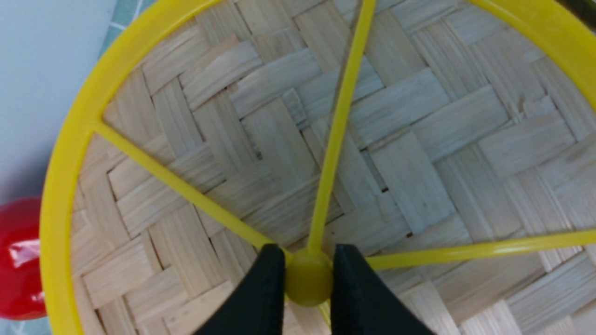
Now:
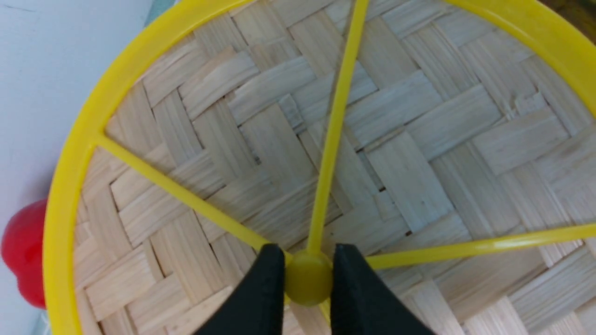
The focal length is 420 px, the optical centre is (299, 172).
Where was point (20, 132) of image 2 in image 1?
out of view
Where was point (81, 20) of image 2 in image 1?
[44, 14]
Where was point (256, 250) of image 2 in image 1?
moved
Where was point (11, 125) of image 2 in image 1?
out of view
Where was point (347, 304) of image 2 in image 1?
on the gripper
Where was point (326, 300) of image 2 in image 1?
moved
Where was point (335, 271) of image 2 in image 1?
on the gripper
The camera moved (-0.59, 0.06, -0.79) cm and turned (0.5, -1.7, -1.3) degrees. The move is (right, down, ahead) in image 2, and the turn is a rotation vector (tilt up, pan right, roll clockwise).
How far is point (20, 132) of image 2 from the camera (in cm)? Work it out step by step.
Same point in image 1: out of view, so can't triangulate
Depth by eye ≈ 25.1 cm
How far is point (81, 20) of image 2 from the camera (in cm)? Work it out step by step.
Same point in image 1: (44, 14)
Lens distortion: small
With the camera's turn undone = (44, 14) rotated by (-0.5, 1.7, 1.3) degrees = (65, 15)
Parallax in x = 65 − 81 = -16 px
Pixels from centre = 65 − 299 = -234 px
Depth = (focal length × move right − pixels from centre × move ahead) / parallax = (420 × (-0.59) − (-234) × (-0.79)) / (-16) = (-247.8 − 184.86) / (-16) = -432.66 / (-16) = 27.0 cm
